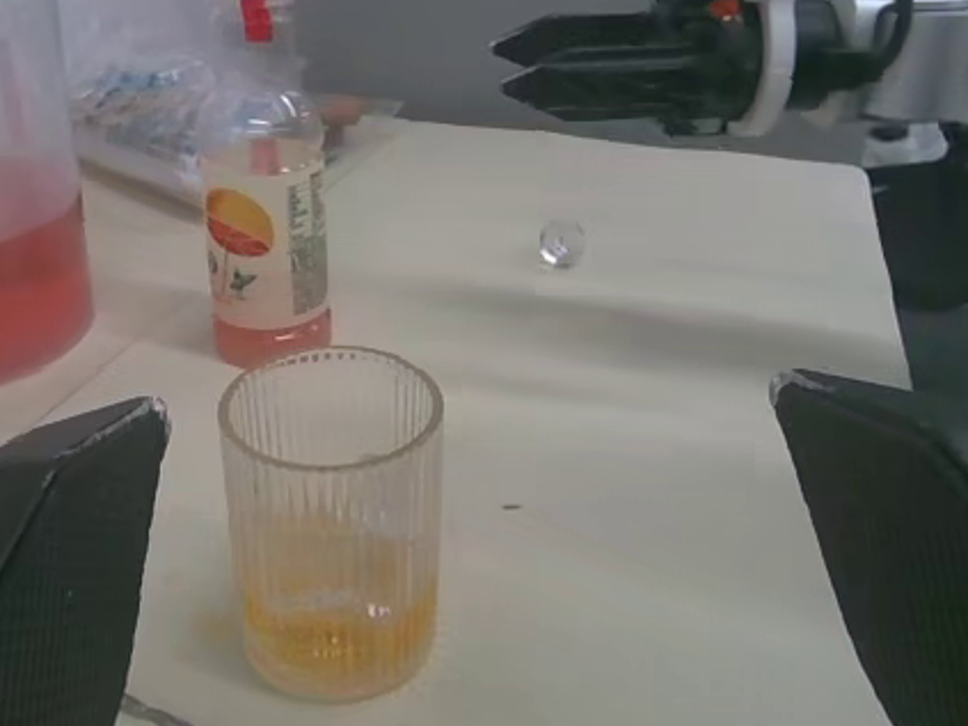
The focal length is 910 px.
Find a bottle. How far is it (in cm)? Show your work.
Position in the image: (259, 124)
Edge pixels: (203, 162), (324, 158)
Apparent size = √((324 - 203)² + (162 - 158)²) = 121 px
Real size ≈ 5.7 cm
Distance from the camera = focal length · real size / apparent size = 910 · 5.7 / 121 = 42.9 cm
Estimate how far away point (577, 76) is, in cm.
39.6
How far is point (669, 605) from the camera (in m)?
0.322
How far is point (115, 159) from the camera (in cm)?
69.0
